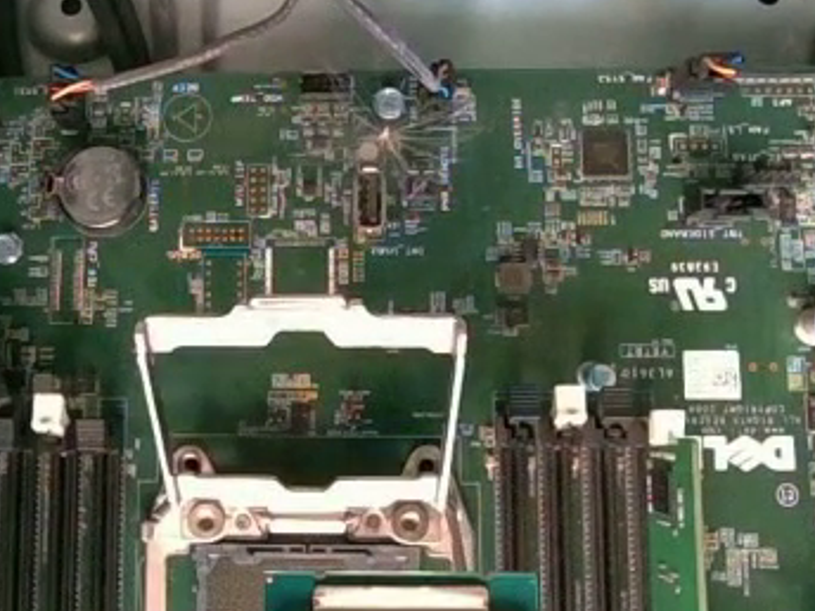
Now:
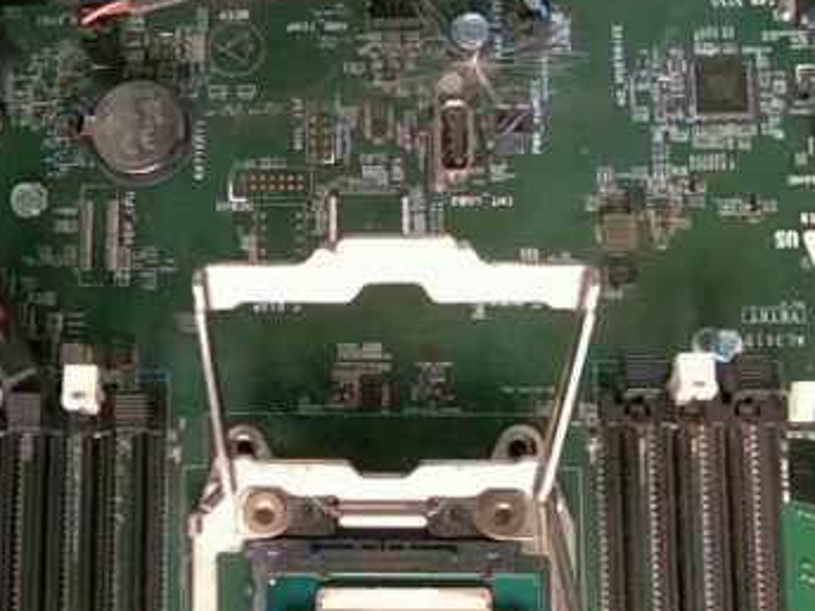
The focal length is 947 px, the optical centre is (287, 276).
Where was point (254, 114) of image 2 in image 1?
[201, 175]
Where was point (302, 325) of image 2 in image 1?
[240, 359]
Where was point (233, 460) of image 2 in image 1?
[177, 477]
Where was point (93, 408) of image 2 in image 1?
[59, 431]
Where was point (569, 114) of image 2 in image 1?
[474, 176]
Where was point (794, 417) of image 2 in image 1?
[653, 440]
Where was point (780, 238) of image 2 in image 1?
[653, 284]
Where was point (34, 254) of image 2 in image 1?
[10, 295]
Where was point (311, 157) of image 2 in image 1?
[251, 212]
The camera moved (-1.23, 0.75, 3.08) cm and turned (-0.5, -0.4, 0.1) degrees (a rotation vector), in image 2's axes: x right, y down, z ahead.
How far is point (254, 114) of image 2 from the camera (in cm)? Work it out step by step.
Same point in image 1: (201, 175)
Lens distortion: small
With the camera's turn undone = (201, 175) rotated by (0.5, 0.4, -0.1) degrees = (207, 167)
Disparity in y = 167 - 114 = 53 px
Pixels from centre = 167 - 276 = -109 px
Depth = (focal length · move down - pixels from centre · move ahead) / disparity = (947 · 0.75 - (-109) · 3.08) / 53 = (710.25 - (-335.72)) / 53 = 1045.97 / 53 = 19.7 cm
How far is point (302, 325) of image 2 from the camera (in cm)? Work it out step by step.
Same point in image 1: (240, 359)
Lens distortion: small
With the camera's turn undone = (240, 359) rotated by (0.5, 0.4, -0.1) degrees = (247, 351)
Disparity in x = 247 - 302 = -55 px
Pixels from centre = 247 - 287 = -40 px
Depth = (focal length · move right - pixels from centre · move ahead) / disparity = (947 · (-1.23) - (-40) · 3.08) / (-55) = (-1164.81 - (-123.2)) / (-55) = -1041.61 / (-55) = 18.9 cm
